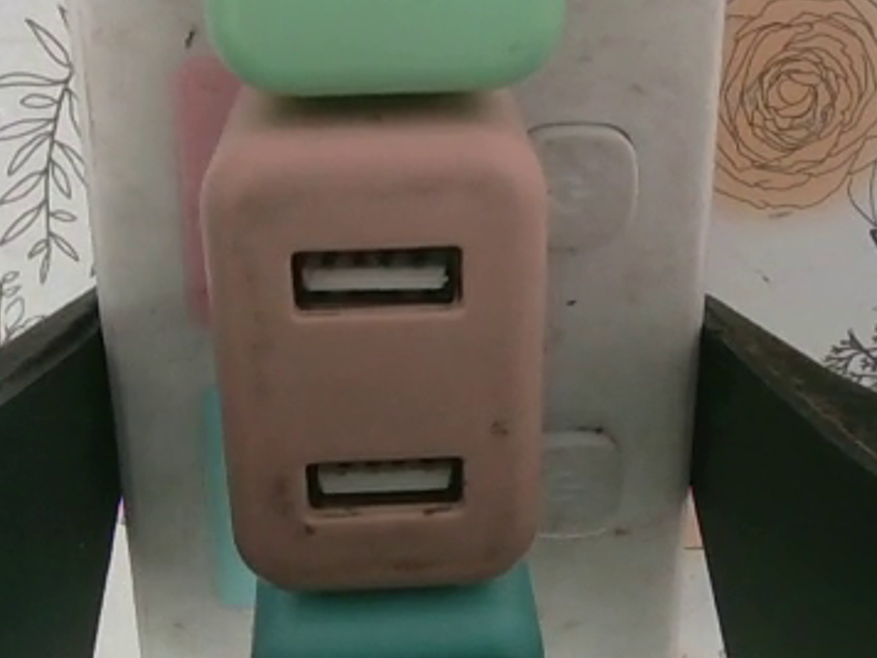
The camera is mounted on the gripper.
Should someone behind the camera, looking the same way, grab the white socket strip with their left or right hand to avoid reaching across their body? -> right
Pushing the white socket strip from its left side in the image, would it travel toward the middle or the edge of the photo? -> the edge
